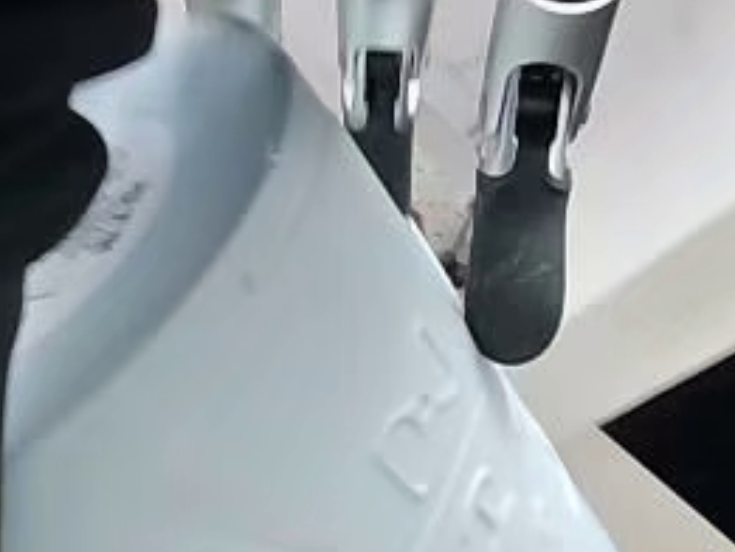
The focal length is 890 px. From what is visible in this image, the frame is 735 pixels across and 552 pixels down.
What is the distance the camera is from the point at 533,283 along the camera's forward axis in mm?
138

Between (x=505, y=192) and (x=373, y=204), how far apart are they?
34 mm

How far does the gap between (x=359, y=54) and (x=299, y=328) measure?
76mm

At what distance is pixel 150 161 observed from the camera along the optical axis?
0.10m

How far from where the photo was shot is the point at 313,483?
106mm

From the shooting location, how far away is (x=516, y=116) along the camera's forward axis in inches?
5.50

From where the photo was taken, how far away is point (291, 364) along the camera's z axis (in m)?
0.10

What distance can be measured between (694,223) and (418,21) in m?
0.17

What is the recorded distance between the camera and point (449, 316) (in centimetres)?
12.1

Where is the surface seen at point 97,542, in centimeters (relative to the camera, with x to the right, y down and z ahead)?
(-3.0, 2.9, 9.6)

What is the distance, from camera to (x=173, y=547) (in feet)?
0.33

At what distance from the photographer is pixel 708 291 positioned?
309mm

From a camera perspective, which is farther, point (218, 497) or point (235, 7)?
point (235, 7)

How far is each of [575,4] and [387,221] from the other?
0.149ft

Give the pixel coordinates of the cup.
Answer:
(342, 525)

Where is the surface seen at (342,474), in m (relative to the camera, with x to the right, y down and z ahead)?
(-0.003, 0.024, 0.107)

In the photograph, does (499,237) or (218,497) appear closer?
(218,497)
